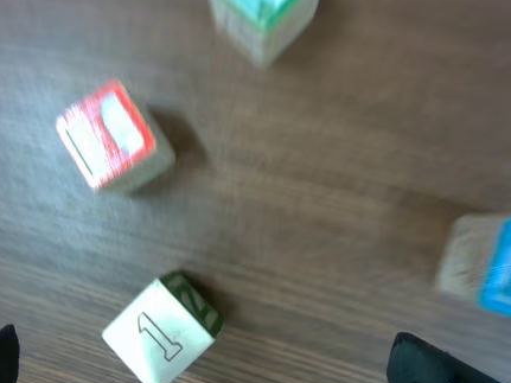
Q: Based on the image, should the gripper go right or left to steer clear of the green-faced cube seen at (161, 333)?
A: right
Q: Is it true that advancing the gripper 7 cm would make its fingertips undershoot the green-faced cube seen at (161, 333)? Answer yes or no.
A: No
